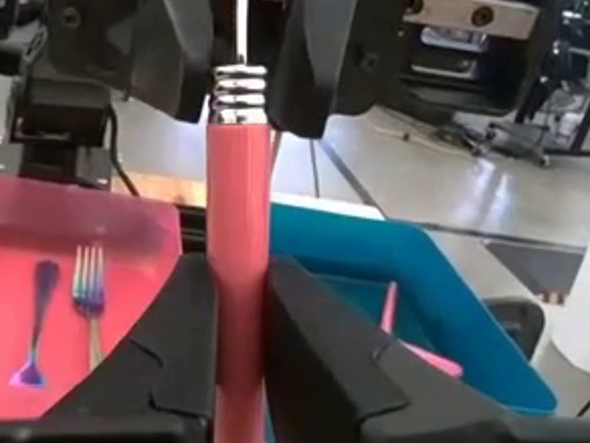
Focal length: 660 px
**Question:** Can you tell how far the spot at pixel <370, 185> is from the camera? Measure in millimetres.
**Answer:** 3395 mm.

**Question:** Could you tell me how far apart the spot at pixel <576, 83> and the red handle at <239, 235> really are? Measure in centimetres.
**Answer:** 500 cm.

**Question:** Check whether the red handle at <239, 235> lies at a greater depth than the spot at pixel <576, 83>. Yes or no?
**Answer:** No.

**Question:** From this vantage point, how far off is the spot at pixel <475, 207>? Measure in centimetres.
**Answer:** 347 cm.

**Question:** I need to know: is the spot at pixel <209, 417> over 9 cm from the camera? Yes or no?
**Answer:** No.

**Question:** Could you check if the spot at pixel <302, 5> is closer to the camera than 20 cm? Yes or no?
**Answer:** Yes.

